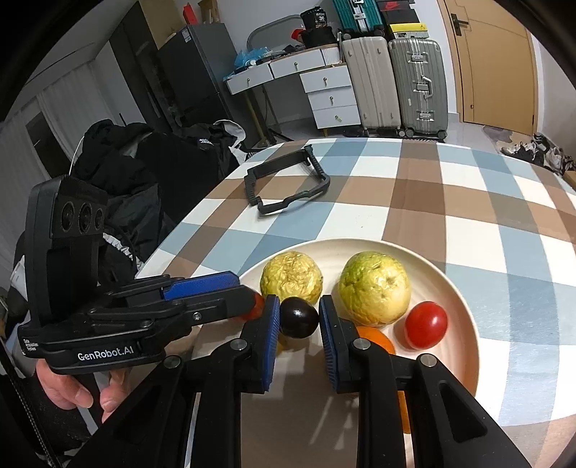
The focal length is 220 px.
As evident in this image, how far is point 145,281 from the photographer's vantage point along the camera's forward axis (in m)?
0.151

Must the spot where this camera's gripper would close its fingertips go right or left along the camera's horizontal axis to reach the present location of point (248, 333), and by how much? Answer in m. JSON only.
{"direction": "left", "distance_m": 0.023}

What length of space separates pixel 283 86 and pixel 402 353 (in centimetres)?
224.9

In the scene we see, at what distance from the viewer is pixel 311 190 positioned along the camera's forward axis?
256 mm

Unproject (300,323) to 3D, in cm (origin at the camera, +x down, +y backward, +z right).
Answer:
(4.2, -12.0, 0.1)

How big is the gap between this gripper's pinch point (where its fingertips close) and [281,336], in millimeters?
47

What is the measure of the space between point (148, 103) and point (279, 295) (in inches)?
116.28

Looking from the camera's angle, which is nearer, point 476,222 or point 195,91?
point 476,222

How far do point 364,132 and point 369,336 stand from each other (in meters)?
1.666

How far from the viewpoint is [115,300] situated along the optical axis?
12.3 cm

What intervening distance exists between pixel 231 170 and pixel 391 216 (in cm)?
65.5

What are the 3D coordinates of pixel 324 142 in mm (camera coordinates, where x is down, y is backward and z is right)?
(-215, -405, 50)

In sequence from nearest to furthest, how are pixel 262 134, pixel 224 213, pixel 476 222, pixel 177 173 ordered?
1. pixel 476 222
2. pixel 224 213
3. pixel 177 173
4. pixel 262 134

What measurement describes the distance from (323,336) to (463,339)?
0.093 meters

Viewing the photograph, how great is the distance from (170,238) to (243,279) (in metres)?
0.232

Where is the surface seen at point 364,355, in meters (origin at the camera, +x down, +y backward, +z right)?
(0.039, -0.073, 0.024)

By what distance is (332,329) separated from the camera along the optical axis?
3.60 inches

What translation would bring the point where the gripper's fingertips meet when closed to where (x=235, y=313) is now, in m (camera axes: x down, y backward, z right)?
(0.004, -0.003, -0.041)

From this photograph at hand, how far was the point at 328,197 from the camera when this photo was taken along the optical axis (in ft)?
0.894

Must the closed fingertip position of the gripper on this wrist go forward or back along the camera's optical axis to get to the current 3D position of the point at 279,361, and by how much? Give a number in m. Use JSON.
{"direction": "forward", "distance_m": 0.019}

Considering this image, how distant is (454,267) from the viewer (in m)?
0.156

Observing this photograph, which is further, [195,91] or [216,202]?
[195,91]

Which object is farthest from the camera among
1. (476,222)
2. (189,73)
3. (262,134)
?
(262,134)

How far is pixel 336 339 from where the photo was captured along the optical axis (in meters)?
0.085

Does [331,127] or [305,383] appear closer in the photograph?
[305,383]

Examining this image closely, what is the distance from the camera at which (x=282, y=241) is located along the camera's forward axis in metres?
0.241

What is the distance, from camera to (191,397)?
0.206ft
